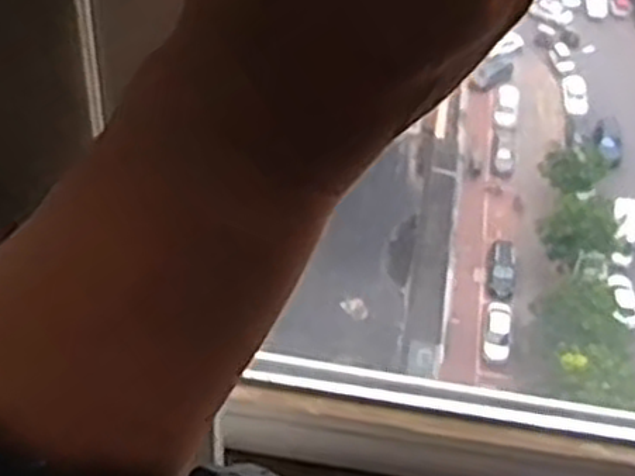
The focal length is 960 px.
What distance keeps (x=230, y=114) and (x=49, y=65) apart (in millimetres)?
149

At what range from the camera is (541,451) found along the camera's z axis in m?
0.549

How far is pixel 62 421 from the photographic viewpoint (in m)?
0.194

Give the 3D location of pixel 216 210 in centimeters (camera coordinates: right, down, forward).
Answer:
(-2.2, -0.6, 20.8)

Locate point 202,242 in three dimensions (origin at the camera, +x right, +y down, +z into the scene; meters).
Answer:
(-0.025, 0.001, 0.206)

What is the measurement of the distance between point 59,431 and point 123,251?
3.8 cm

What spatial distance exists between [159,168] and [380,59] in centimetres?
5.3

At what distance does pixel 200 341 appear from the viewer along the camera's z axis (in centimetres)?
20.3

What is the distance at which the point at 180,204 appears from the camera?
0.207 metres

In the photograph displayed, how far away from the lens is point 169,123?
8.35 inches

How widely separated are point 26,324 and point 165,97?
0.058m

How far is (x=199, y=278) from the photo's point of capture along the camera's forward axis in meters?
0.205

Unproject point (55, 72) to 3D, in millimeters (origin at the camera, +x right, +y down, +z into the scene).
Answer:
(-91, -58, 339)

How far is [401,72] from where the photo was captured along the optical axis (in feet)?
0.686

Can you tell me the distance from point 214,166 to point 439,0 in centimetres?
6.0

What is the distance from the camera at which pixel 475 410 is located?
549 millimetres

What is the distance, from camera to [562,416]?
1.791 feet
